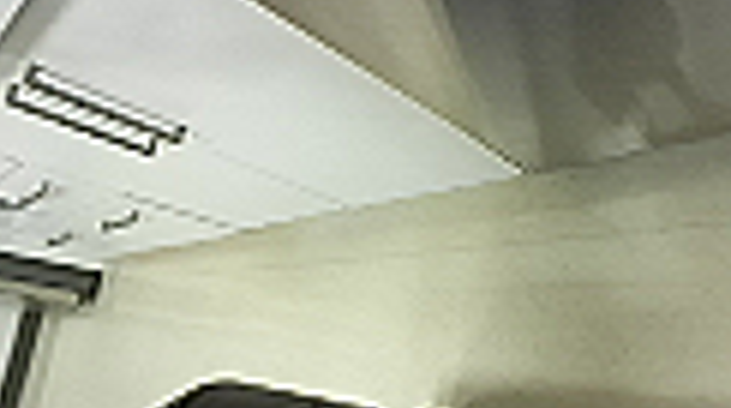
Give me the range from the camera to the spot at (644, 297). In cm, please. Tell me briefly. The depth of the spot at (644, 297) is 81.3 cm.
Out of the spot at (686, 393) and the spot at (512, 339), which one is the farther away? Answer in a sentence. Depth comparison of the spot at (686, 393) and the spot at (512, 339): the farther is the spot at (512, 339).
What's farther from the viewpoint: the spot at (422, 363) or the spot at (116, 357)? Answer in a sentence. Of the spot at (422, 363) and the spot at (116, 357), the more remote from the camera is the spot at (116, 357).
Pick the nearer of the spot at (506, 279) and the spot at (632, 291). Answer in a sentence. For the spot at (506, 279) versus the spot at (632, 291), closer to the camera is the spot at (632, 291).
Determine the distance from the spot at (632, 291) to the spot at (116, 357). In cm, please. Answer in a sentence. The 3D distance between the spot at (632, 291) and the spot at (116, 357) comes to 214.4 cm.
